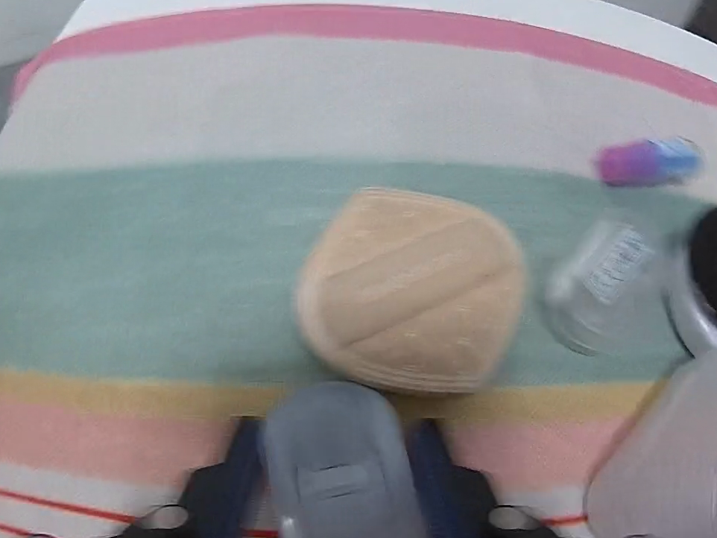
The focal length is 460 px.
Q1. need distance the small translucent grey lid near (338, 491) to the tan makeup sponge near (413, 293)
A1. 5.6 centimeters

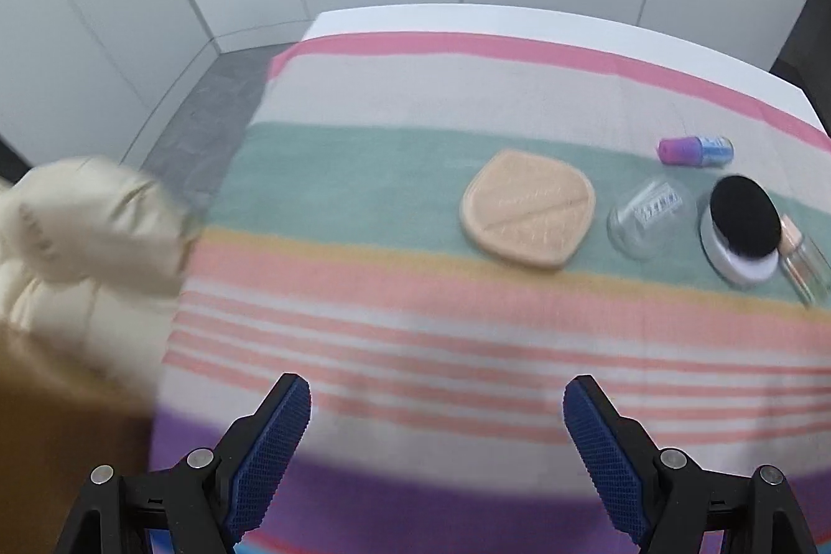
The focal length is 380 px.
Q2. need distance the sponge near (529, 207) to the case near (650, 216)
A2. 6.8 centimeters

